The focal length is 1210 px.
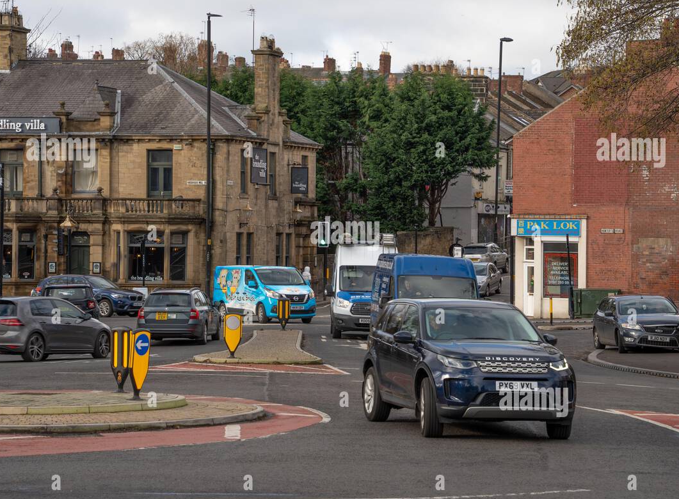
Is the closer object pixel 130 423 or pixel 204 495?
pixel 204 495

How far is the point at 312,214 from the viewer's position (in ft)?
237

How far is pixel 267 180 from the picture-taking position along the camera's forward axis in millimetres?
65254

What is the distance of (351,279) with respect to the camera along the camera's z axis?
36.3 metres

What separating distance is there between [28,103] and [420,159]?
22.6 metres

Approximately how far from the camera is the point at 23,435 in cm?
1390

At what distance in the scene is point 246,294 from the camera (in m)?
44.5

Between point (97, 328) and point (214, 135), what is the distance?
1302 inches

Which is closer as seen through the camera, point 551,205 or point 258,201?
point 551,205

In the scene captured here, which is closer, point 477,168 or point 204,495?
point 204,495

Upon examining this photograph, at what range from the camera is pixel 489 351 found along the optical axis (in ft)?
45.5

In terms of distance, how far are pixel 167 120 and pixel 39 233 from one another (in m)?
8.63

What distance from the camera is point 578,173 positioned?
161 ft

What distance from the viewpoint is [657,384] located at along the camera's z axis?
23568mm

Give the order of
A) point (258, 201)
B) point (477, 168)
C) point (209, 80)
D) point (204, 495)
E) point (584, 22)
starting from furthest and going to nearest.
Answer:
1. point (477, 168)
2. point (258, 201)
3. point (209, 80)
4. point (584, 22)
5. point (204, 495)

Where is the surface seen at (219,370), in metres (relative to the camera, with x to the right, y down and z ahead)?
(-2.43, 2.44, 24.41)

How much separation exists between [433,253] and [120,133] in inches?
879

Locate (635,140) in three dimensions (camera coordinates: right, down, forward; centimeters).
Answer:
(1148, -423, 4681)

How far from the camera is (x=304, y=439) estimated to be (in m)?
13.8

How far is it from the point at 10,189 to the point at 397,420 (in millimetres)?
50998

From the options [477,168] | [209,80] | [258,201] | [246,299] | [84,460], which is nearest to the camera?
[84,460]

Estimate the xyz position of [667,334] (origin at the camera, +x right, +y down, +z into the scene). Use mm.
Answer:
(8536, 2205, 31360)

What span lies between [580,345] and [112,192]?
107 feet
